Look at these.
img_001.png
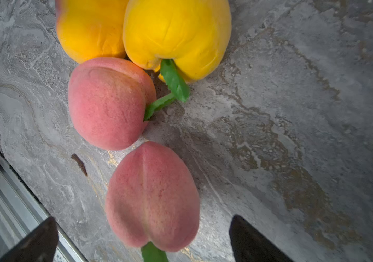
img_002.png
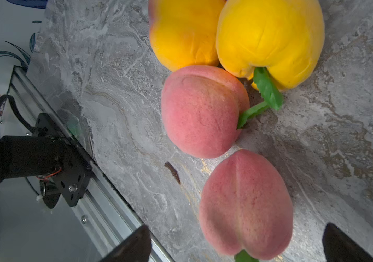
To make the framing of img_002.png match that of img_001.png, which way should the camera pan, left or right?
right
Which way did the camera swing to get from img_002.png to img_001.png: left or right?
right
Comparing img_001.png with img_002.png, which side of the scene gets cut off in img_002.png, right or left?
right
